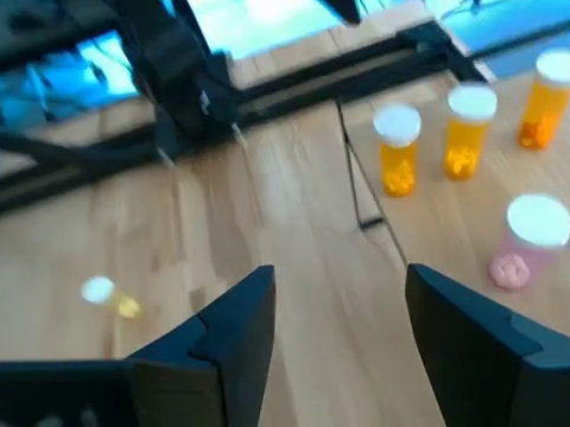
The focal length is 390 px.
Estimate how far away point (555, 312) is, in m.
0.208
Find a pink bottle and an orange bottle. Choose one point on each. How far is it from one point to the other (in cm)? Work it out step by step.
Pink bottle: at (538, 220), depth ≈ 17.2 cm
Orange bottle: at (559, 65), depth ≈ 22.3 cm
Gap across the image ≈ 9.9 cm
Depth gap = 22.3 - 17.2 = 5.1 cm
Straight-line distance = √(gap across the image² + depth gap²) = √(9.9² + 5.1²) = 11.1 cm
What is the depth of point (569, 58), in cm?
22.4
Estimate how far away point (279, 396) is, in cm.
35.1
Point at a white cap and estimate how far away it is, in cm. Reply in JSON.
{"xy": [396, 119], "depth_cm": 22.5}
